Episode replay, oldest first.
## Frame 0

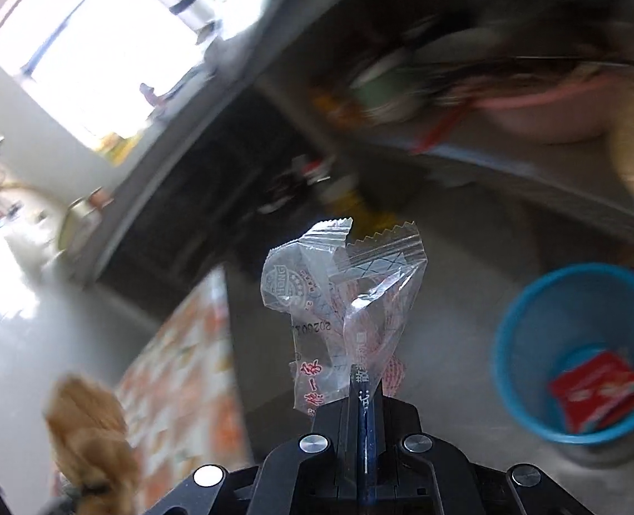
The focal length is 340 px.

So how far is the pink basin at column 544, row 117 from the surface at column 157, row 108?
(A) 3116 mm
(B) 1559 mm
B
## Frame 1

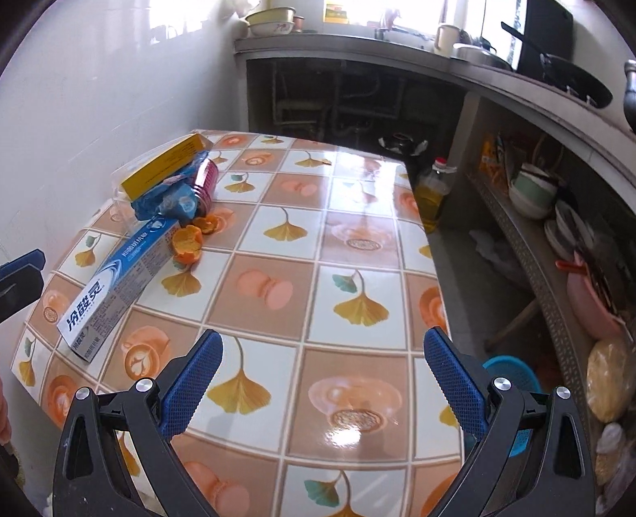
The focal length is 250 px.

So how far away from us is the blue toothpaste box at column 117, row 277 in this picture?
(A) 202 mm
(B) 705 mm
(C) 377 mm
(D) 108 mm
A
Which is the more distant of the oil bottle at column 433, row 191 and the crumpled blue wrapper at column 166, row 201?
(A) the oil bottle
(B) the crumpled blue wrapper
A
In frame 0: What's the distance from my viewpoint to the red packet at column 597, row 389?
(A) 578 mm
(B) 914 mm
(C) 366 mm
C
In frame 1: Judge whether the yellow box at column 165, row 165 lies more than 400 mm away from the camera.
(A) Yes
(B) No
B
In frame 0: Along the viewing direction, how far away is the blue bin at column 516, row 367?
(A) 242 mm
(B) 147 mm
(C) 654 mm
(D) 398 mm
D
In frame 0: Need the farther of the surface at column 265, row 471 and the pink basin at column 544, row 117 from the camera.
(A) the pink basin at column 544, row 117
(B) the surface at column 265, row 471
A
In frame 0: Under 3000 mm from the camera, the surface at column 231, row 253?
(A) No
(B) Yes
B
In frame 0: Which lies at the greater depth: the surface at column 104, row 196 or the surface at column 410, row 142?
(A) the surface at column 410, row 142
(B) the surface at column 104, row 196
B
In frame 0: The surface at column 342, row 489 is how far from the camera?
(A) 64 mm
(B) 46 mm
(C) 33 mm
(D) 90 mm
A
